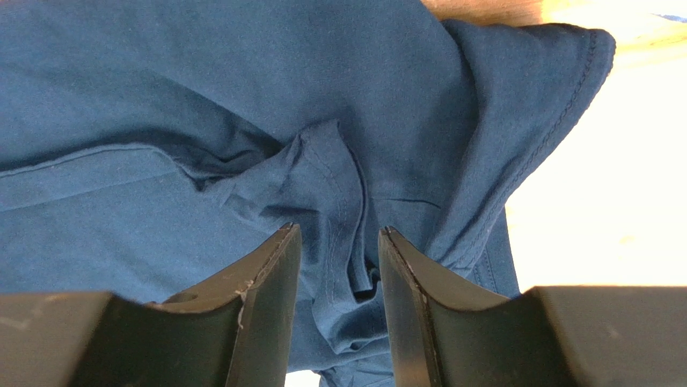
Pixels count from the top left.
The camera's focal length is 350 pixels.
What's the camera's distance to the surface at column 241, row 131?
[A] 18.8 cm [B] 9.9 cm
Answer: A
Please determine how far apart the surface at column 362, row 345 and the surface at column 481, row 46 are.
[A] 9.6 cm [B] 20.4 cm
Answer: B
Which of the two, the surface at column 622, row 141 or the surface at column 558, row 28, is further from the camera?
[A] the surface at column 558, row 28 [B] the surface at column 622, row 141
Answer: B
